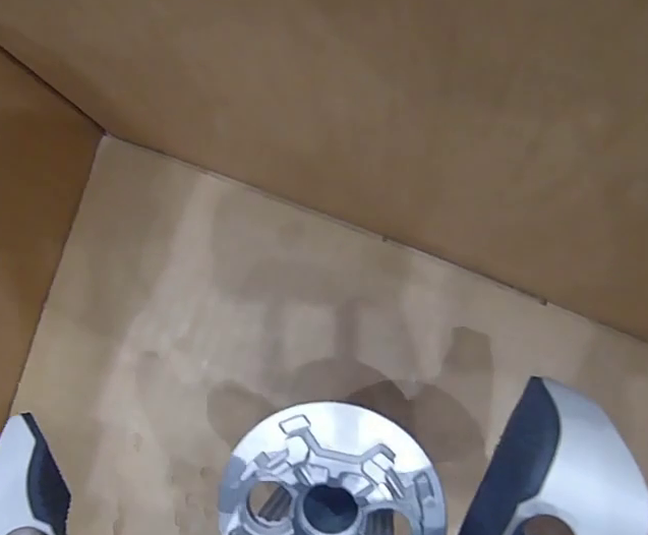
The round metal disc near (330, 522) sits 4 in from the camera.
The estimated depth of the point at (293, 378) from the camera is 7 in.
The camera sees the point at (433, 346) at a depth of 7 in.
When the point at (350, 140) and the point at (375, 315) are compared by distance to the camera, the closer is the point at (350, 140).
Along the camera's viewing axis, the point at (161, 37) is 4 in out.
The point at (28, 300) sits 7 in from the camera.
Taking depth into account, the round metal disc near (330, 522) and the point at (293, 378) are 3 in apart.
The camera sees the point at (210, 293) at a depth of 7 in.
